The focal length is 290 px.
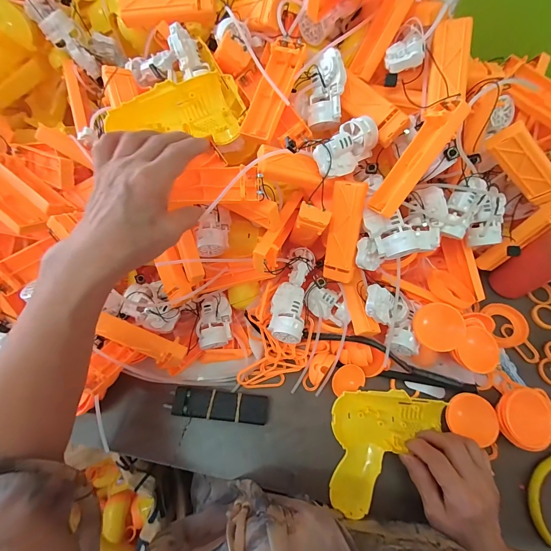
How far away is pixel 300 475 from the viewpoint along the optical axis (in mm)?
332

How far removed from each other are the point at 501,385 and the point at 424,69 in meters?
0.38

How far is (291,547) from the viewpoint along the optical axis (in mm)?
201

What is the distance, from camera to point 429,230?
316 mm

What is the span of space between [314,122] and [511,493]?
45.8 centimetres

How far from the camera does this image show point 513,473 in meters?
0.33

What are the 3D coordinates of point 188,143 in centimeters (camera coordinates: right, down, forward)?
(-7.0, -10.7, 23.6)

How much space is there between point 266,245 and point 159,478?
16.82 inches

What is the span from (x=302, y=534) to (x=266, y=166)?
30.3 cm

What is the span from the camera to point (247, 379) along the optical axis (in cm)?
37.1

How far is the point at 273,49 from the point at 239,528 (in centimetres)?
43.8

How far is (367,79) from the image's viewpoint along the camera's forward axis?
1.048 feet

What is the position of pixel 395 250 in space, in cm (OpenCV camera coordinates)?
(12.3, -2.5, 30.0)

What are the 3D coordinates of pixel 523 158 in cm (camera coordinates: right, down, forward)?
(25.0, -11.7, 29.5)

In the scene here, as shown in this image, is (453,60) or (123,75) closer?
(453,60)

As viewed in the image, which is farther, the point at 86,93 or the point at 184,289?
the point at 86,93

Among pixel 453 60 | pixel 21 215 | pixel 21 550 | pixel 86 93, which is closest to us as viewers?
pixel 21 550

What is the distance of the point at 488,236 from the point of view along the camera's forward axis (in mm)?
333

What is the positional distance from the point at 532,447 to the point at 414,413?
116 mm

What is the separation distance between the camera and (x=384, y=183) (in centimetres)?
30.0

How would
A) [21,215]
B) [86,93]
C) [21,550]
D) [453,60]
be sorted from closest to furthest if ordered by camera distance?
[21,550] < [453,60] < [21,215] < [86,93]

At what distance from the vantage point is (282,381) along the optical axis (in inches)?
14.62
